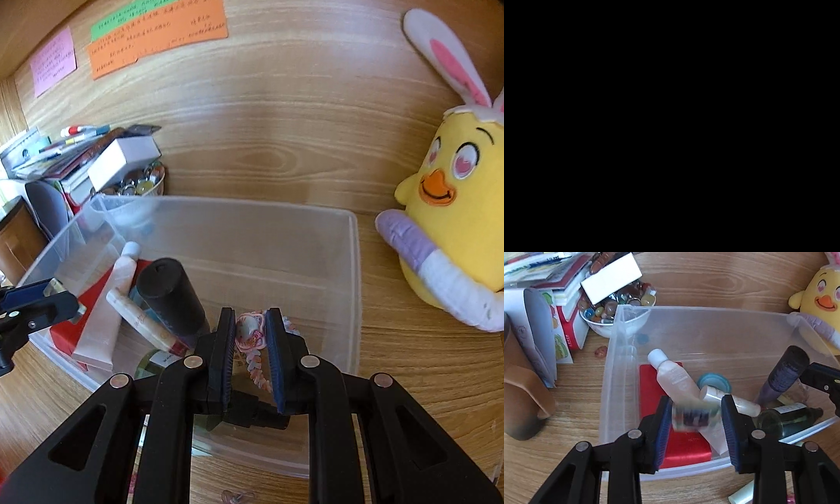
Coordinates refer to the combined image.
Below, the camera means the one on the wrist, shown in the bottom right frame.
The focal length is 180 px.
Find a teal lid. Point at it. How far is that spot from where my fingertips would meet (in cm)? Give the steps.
Where the fingertips would meet: pixel (696, 402), depth ≈ 13.1 cm
Teal lid: pixel (715, 381), depth ≈ 19.4 cm
Ahead = object depth − fingertip depth = 19.4 − 13.1 = 6.3 cm
Right of the fingertips ≈ 2.0 cm
Down from the fingertips ≈ -0.6 cm
Total distance = √(ahead² + right² + down²) = √(6.3² + 2.0² + (-0.6)²) = 6.6 cm
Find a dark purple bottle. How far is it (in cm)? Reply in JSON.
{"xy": [785, 373], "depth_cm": 14.7}
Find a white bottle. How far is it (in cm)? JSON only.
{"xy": [673, 377], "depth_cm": 18.5}
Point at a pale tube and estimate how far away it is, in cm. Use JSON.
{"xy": [741, 496], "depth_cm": 11.9}
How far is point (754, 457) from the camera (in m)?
0.066
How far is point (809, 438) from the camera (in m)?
0.180
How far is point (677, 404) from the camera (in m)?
0.113
